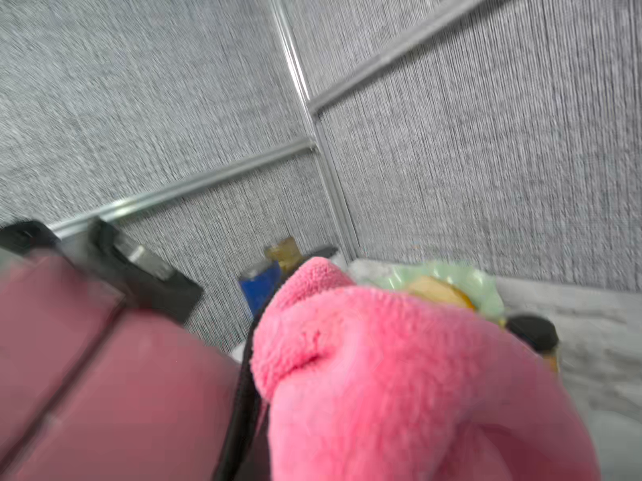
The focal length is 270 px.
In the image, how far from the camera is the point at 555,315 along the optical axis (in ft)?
1.418

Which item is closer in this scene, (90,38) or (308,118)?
(90,38)

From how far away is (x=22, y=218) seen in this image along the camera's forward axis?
0.470m

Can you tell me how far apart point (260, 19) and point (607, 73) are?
734 millimetres

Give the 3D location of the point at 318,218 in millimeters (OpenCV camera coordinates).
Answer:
(-11, -66, 830)

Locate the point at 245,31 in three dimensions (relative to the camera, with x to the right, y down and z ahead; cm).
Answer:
(-20.0, -51.7, 69.1)

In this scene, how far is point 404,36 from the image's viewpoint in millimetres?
534

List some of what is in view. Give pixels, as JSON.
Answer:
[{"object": "cloth", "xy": [392, 374]}, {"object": "dusky pink thermos wall", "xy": [58, 374]}]

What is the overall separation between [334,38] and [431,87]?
0.289m

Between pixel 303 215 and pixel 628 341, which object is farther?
pixel 303 215

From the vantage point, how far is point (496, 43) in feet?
1.455

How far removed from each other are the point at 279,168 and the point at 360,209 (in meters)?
0.287

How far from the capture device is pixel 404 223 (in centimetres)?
75.1

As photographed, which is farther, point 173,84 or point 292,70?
point 292,70

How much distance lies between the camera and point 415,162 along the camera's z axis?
0.647 meters

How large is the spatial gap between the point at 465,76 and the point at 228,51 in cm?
55.8

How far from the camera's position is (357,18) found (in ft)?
1.974

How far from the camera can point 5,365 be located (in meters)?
0.063
